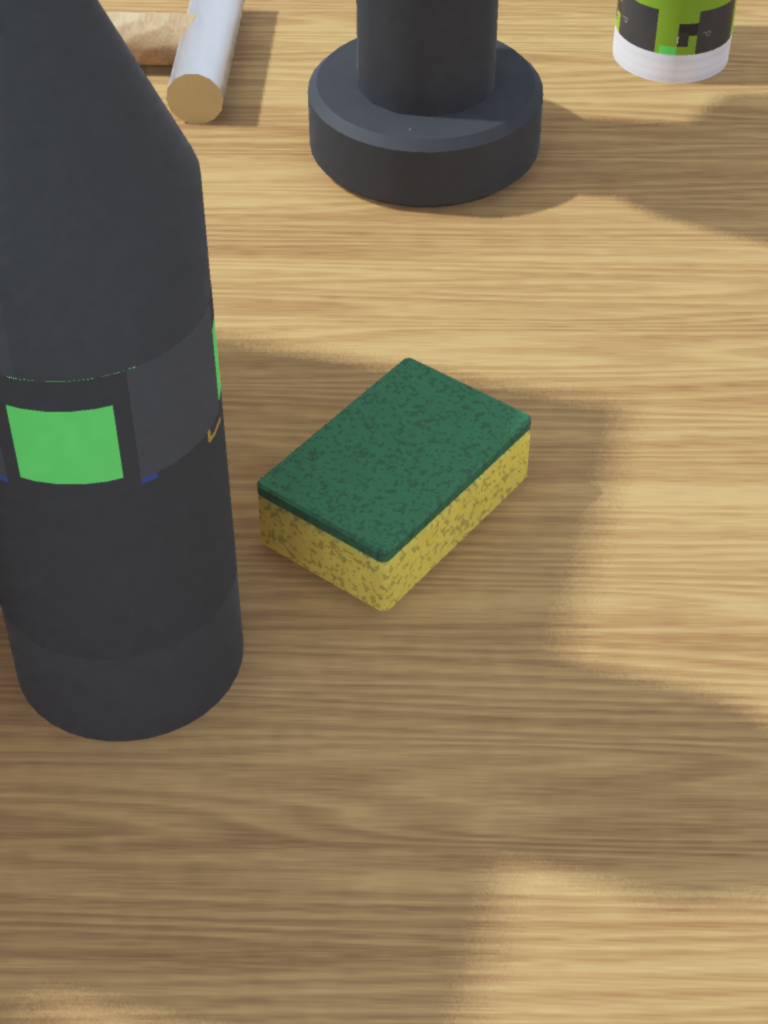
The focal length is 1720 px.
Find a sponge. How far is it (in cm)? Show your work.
Location: (394, 482)
Edges: (302, 566), (482, 392)
Apparent size = √((482 − 302)² + (566 − 392)²) = 250 px
Actual size ≈ 9.3 cm
Distance from the camera = focal length × actual size ÷ apparent size = 1720 × 9.3 ÷ 250 = 64.0 cm
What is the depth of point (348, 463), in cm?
59.9
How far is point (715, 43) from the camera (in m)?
0.830
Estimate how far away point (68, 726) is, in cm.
55.1
